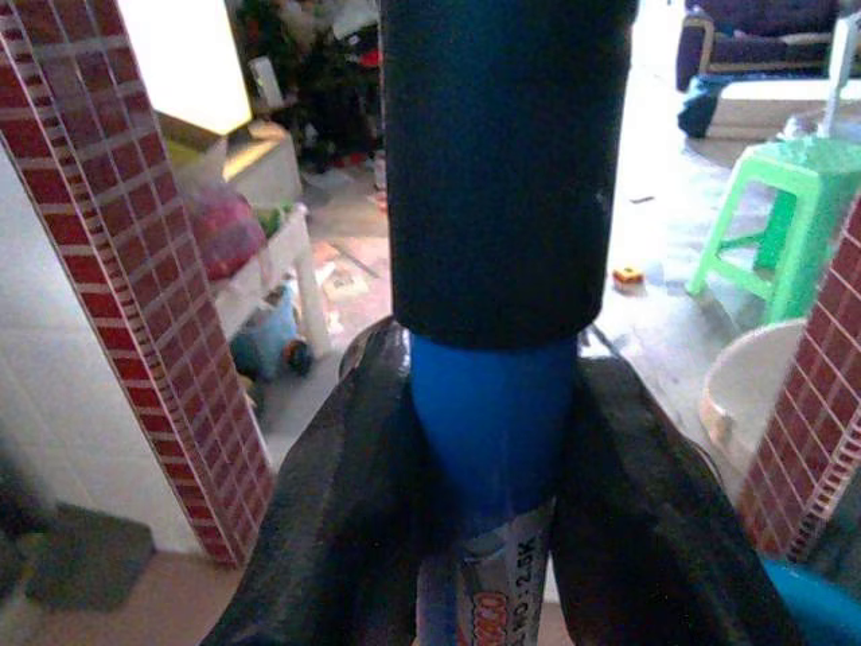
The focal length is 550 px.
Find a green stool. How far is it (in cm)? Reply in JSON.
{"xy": [814, 174], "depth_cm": 121.2}
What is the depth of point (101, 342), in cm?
71.5
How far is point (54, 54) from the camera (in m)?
0.565
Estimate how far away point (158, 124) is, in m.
0.727
